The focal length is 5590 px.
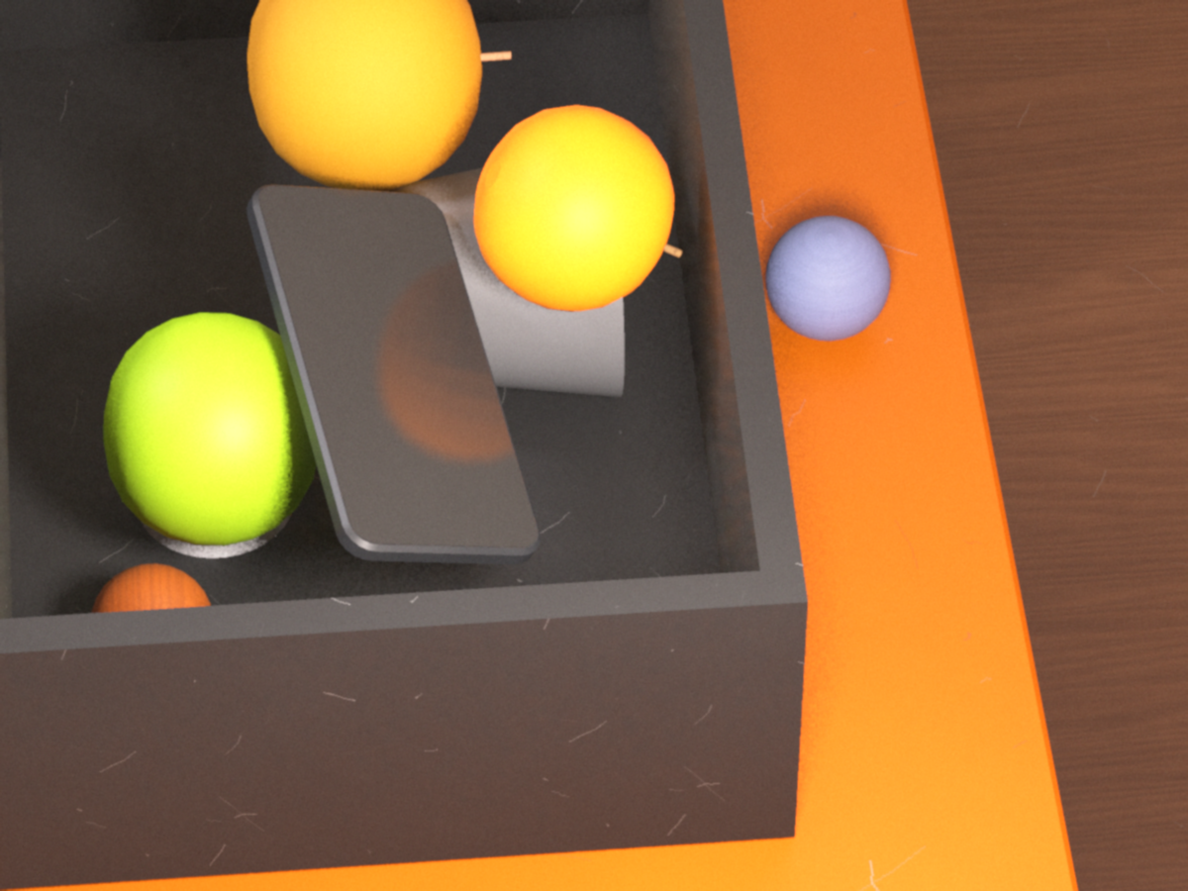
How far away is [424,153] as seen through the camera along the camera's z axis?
184.4 cm

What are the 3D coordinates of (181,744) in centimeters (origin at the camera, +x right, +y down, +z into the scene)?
(-12.7, 9.2, 171.9)

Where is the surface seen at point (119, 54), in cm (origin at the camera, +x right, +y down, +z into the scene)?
(-17.0, -14.0, 200.1)

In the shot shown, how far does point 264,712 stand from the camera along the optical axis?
1710 mm

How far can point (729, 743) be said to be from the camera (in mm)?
1743

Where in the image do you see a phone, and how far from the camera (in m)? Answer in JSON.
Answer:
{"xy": [392, 376], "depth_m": 1.786}

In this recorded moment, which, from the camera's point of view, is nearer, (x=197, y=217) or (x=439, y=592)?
(x=439, y=592)

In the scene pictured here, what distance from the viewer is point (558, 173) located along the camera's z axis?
177.4 centimetres

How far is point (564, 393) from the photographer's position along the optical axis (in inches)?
74.77

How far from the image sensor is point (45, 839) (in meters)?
1.750

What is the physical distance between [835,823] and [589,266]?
19.4 cm

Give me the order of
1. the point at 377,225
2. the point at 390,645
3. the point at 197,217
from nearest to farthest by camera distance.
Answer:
the point at 390,645 < the point at 377,225 < the point at 197,217

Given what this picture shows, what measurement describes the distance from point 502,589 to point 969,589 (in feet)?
0.717

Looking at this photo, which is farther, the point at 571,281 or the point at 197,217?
the point at 197,217

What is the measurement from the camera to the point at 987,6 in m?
3.117

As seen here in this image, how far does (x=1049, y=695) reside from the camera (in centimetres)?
280.4

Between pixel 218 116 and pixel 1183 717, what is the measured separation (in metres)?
0.954

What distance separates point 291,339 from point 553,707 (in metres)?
0.153
